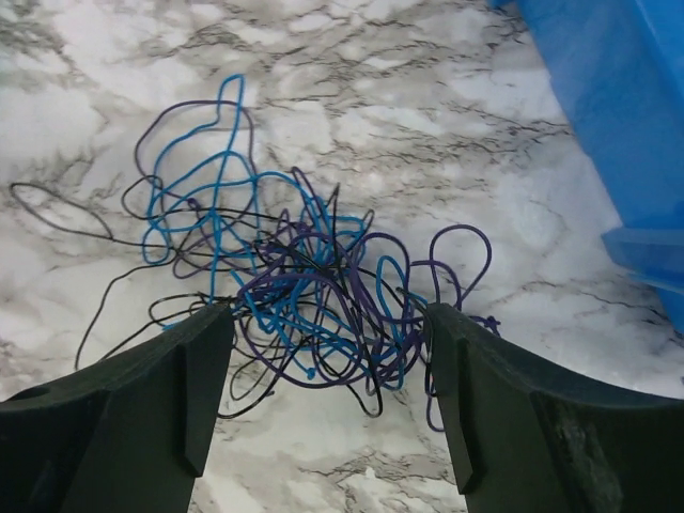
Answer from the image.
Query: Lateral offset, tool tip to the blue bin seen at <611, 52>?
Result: Right: 8.5 cm
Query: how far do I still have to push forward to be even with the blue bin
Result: 4.4 cm
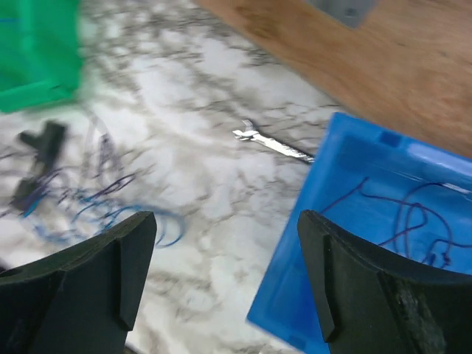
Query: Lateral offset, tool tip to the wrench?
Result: Right: 2.0 cm
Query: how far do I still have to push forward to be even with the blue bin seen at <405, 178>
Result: 8.5 cm
